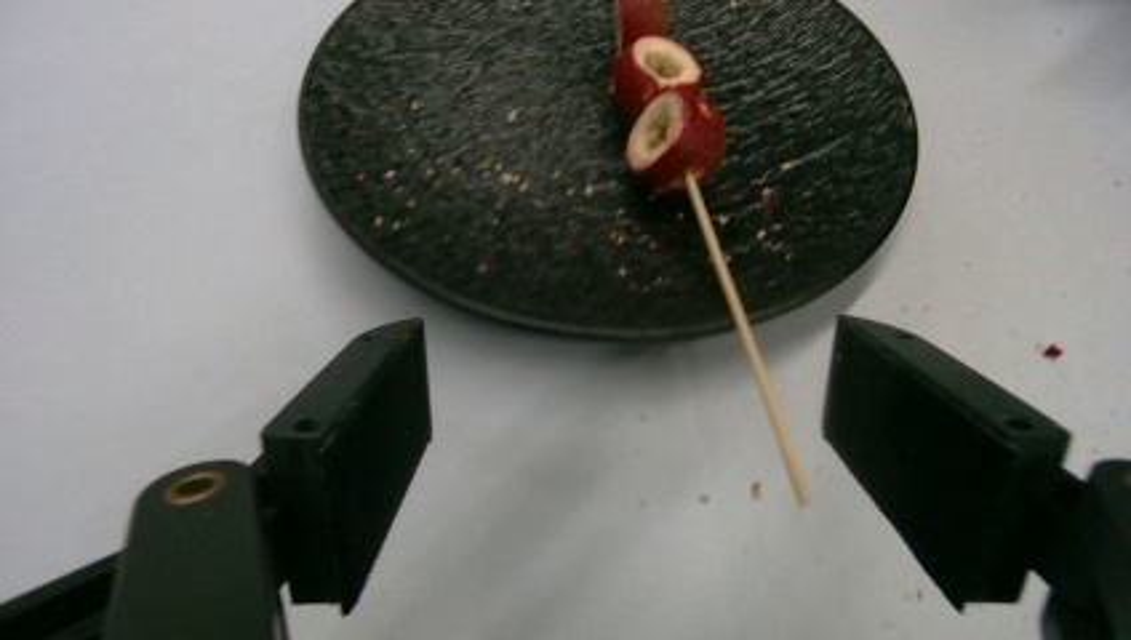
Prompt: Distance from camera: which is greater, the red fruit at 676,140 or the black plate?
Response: black plate

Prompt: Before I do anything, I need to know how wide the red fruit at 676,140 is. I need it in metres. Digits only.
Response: 0.030

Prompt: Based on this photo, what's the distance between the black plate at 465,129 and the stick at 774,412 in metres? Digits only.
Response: 0.136

